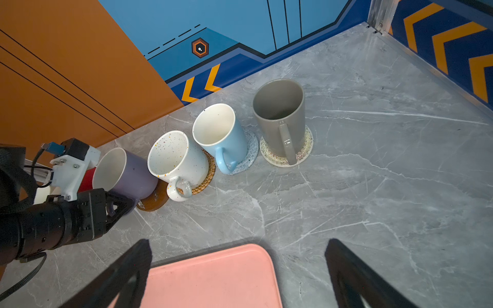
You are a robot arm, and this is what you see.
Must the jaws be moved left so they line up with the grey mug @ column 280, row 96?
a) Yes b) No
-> b)
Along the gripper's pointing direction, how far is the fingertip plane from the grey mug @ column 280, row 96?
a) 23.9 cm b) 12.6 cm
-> a)
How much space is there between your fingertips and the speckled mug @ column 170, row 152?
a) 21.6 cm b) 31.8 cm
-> b)
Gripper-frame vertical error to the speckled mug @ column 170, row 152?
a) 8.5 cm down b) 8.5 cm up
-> a)
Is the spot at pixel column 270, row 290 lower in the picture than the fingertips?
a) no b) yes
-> b)
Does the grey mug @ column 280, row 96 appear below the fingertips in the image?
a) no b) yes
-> a)
